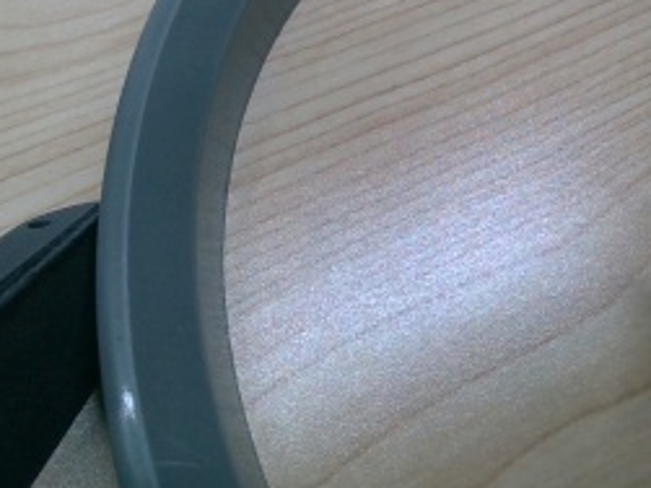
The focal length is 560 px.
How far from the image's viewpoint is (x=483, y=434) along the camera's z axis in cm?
8.8

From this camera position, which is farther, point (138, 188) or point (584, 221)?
point (584, 221)

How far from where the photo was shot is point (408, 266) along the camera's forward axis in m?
0.099

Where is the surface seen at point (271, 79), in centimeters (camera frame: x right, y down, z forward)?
(-1.1, -3.4, 11.6)

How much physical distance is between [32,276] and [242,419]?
0.122ft

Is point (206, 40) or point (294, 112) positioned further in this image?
point (294, 112)

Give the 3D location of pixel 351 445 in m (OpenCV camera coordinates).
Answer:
(0.004, 0.032, 0.089)

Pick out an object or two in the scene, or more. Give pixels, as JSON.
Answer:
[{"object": "grey ring", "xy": [159, 253]}]

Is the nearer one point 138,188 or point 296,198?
point 138,188

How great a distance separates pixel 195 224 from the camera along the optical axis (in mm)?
81

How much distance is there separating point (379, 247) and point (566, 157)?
0.041 m

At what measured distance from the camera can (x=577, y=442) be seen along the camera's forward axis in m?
0.087

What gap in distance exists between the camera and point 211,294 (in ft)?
0.273

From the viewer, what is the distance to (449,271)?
0.323 feet

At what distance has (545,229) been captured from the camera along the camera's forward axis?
0.329 feet

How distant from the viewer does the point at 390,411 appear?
90 mm
